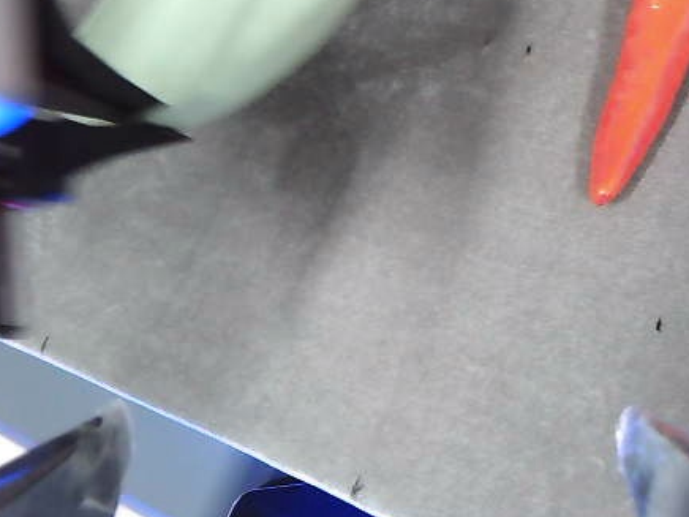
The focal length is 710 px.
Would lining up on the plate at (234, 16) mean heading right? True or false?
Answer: False
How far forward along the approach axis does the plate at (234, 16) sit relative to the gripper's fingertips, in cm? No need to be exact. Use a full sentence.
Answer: In the pointing direction, the distance still to close between the jaws and the plate at (234, 16) is 21 centimetres.
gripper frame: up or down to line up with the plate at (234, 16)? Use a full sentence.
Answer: In gripper coordinates, the vertical direction toward the plate at (234, 16) is up.
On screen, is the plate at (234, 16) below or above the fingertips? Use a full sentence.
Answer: In the photo, the plate at (234, 16) is above the fingertips.
